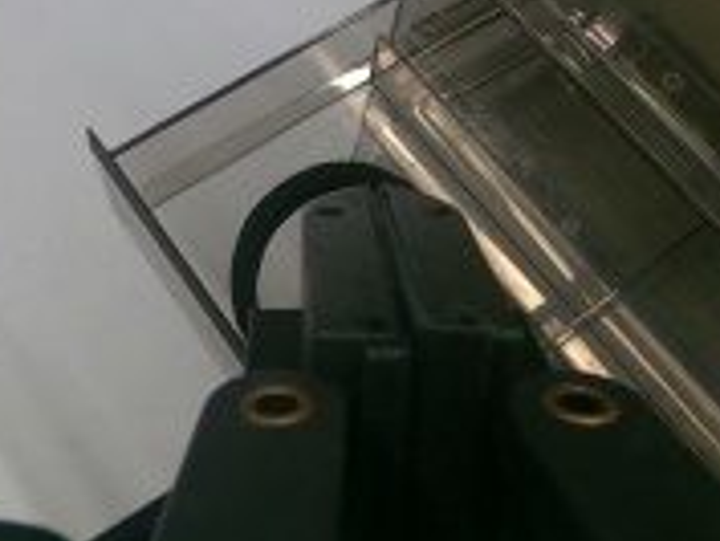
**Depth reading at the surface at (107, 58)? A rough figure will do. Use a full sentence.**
Seen from the camera, the surface at (107, 58) lies at a depth of 28cm.

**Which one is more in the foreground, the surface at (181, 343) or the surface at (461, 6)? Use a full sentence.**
Between the surface at (461, 6) and the surface at (181, 343), the nearer to the camera turns out to be the surface at (461, 6).

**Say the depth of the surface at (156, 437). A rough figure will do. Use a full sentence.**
Seen from the camera, the surface at (156, 437) lies at a depth of 23cm.

